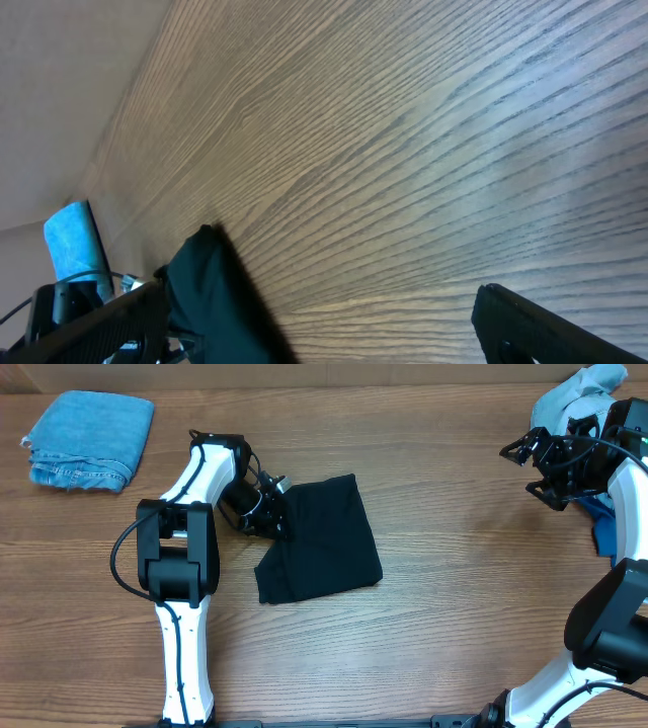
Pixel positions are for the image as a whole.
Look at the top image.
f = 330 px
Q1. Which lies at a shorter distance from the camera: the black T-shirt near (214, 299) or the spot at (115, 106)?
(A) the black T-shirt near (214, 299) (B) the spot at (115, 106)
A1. (A) the black T-shirt near (214, 299)

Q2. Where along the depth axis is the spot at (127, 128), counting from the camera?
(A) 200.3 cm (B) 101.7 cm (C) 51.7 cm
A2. (C) 51.7 cm

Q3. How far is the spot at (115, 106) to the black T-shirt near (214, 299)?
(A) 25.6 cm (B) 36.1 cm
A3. (B) 36.1 cm

